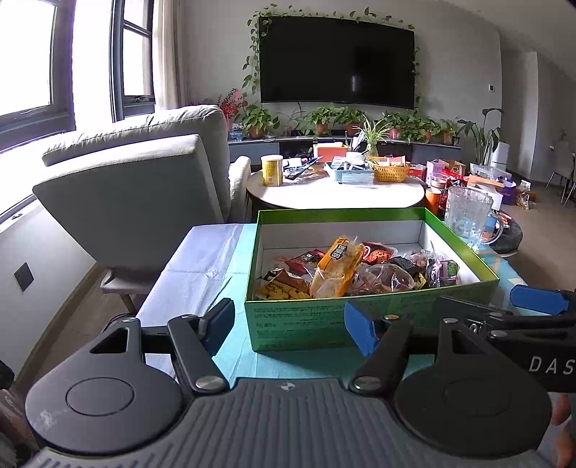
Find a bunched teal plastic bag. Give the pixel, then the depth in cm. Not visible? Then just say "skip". skip
Do you see a dark television anywhere? Return a boolean. true
Where in the image can you see a wicker basket? Not visible? Then just say "skip". x=390, y=172
Where in the image do you see a grey armchair, and how far from the camera (in cm)? Not visible? Then just say "skip". x=144, y=187, 57.8 cm
How far away does the yellow can at x=271, y=170 sit from the point where this was shot? Report lengths in cm. Not visible? Then just say "skip". 103.1
